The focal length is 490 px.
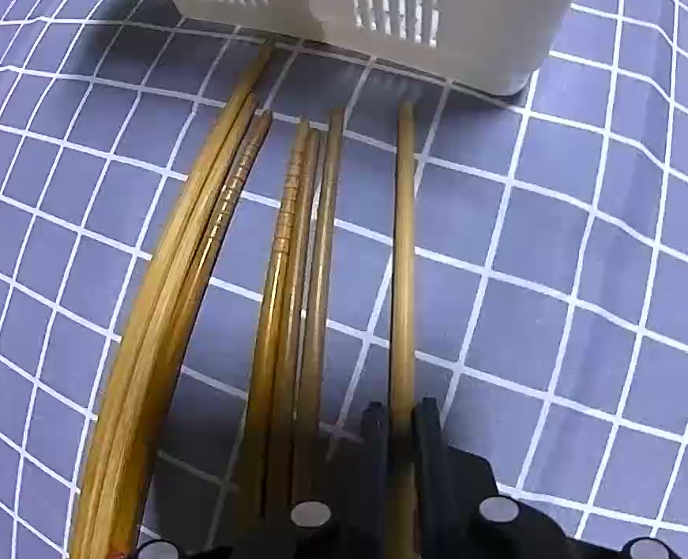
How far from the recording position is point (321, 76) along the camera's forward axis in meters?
0.148

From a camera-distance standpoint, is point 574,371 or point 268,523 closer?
point 268,523

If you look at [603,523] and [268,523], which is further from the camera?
[603,523]

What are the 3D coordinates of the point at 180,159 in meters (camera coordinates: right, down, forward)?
(-0.054, -0.039, 0.150)

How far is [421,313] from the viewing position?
13.2 centimetres

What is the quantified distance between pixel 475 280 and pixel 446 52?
66 millimetres

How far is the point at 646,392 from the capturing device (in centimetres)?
12.0

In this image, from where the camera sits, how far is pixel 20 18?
0.181 metres

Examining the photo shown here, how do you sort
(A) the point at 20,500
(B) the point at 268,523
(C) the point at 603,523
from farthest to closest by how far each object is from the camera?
(A) the point at 20,500 > (C) the point at 603,523 > (B) the point at 268,523

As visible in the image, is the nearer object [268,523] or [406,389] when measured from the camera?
[268,523]

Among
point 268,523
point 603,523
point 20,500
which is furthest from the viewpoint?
point 20,500

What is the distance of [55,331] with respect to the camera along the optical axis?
14.6 cm

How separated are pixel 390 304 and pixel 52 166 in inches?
5.37

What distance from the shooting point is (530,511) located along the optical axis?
0.247 feet

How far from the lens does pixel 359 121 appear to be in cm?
14.4

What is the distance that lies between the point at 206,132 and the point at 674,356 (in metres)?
0.163

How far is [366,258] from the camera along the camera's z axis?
0.447 feet

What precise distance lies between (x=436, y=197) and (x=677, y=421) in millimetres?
100

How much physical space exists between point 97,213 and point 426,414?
124 millimetres

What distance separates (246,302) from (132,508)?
74 mm

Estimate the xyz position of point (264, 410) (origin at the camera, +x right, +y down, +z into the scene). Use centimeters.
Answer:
(-2.2, 3.6, 13.0)

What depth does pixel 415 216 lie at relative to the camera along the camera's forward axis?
13.6 cm

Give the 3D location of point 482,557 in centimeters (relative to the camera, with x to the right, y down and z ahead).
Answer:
(2.2, 4.7, 7.0)
